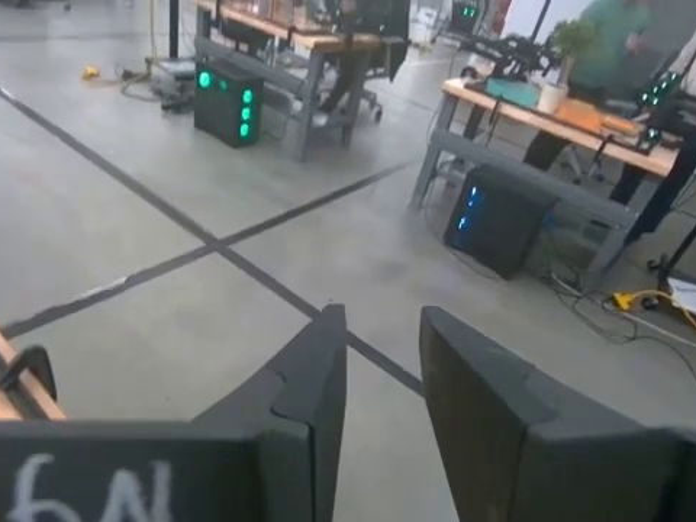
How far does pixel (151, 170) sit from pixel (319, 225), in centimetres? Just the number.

118

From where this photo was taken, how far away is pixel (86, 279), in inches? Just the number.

83

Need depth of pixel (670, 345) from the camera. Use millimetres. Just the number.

2675

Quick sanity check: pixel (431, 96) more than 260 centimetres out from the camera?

Yes.

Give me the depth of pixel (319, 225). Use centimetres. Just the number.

292

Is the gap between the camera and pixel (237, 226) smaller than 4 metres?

Yes.

